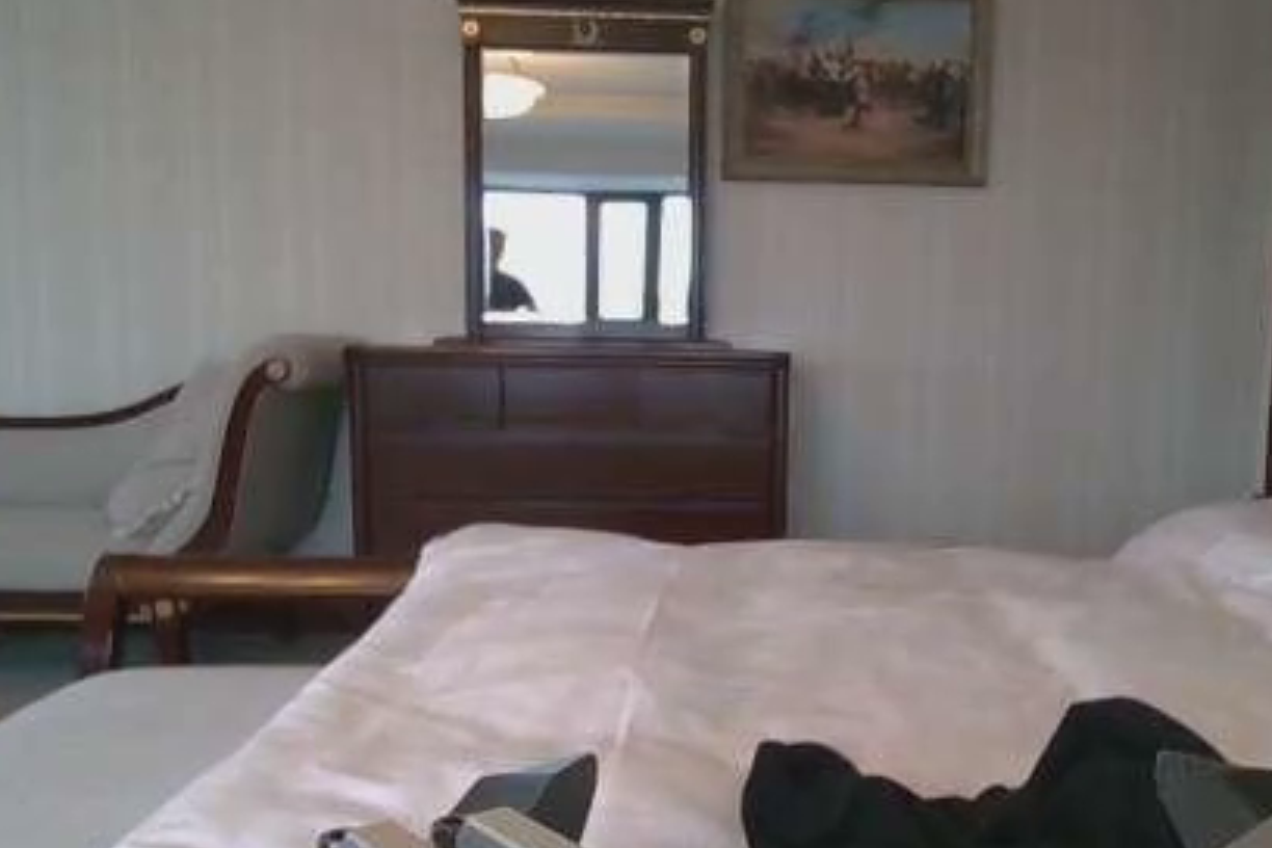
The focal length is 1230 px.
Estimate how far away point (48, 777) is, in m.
1.282
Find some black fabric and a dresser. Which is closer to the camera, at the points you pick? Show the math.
Black fabric: at (1089, 815), depth ≈ 65.1 cm
Dresser: at (653, 441), depth ≈ 327.9 cm
Comparison: 65.1 < 327.9
Closer: black fabric
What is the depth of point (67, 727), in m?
1.440
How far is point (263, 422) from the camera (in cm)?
298.4
